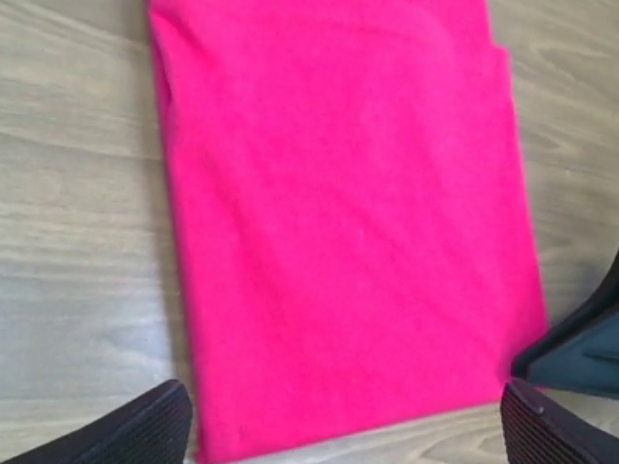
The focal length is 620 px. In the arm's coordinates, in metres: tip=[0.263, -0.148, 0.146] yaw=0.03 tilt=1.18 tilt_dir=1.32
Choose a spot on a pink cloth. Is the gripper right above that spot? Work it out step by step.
Pink cloth: at (358, 264)
Where the gripper would land: (167, 414)
Gap right in the image ≈ 0.089 m
Gap up in the image ≈ 0.078 m
Image right, in the arm's axes = (cos(yaw), sin(yaw)) = (cos(0.03), sin(0.03)) = (1.000, 0.030)
Image up, in the arm's axes = (-sin(yaw), cos(yaw)) = (-0.030, 1.000)
Move = gap right × image right + gap up × image up = 0.089 × (1.000, 0.030) + 0.078 × (-0.030, 1.000) = (0.087, 0.081) m
New position = tip + move = (0.263, -0.148) + (0.087, 0.081) = (0.350, -0.067) m
Distance to move = √(0.087² + 0.081²) = 0.119 m
Lined up (within 0.02 m)? 0.119 ≥ 0.02, so no
